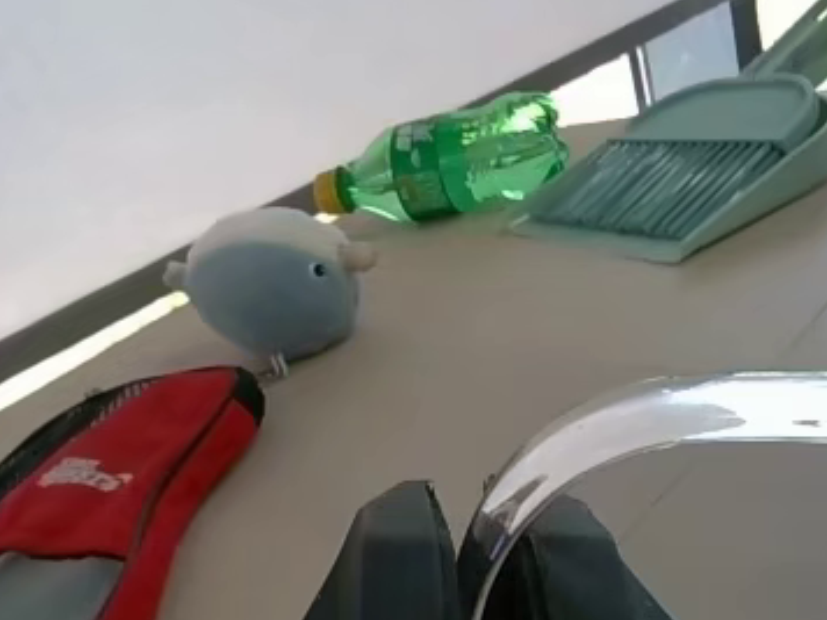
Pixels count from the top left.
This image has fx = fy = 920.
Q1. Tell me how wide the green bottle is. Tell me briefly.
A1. Best guess: 5.8 centimeters.

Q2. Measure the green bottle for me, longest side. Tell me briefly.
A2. Probably 16.0 centimeters.

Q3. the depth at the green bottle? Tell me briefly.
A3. The green bottle sits about 55.7 centimeters away.

